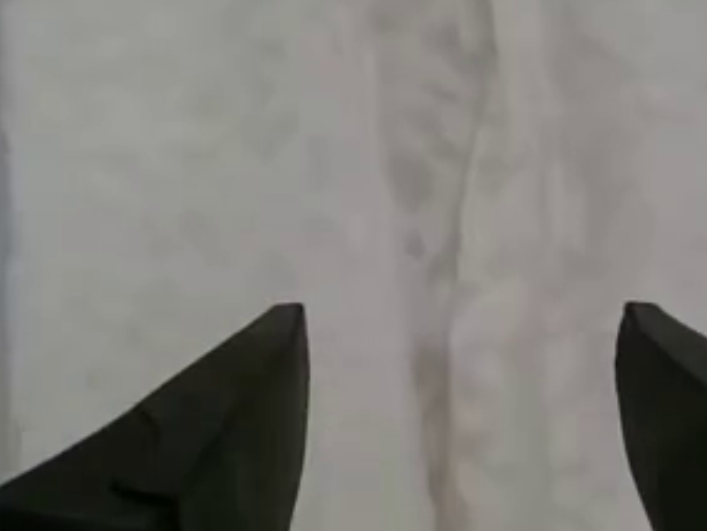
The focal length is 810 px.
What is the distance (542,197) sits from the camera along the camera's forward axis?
22.5cm

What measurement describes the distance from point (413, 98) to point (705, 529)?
16.5cm

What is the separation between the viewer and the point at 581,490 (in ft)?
0.751

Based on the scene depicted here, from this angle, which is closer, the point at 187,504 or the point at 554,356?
the point at 187,504

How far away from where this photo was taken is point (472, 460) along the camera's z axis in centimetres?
23.1

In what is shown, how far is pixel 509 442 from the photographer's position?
0.753 feet

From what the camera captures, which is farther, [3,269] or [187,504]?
[3,269]

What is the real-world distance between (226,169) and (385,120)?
0.048 m

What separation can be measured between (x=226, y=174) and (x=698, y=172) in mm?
136

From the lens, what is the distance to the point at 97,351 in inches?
9.34

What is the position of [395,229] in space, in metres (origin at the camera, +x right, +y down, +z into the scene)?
(0.012, -0.011, 0.229)

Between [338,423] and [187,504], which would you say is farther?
[338,423]

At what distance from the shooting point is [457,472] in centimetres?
23.1

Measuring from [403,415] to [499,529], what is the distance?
0.043 m

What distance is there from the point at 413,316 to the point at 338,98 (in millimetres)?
66

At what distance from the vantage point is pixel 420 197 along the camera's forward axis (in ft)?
0.747

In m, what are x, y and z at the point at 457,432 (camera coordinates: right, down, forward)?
(0.030, 0.048, 0.231)

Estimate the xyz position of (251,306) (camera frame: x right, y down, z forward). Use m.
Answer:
(-0.029, 0.011, 0.233)

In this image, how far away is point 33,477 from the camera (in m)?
0.063

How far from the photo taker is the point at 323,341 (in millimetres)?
231

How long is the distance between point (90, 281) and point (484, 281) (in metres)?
0.114
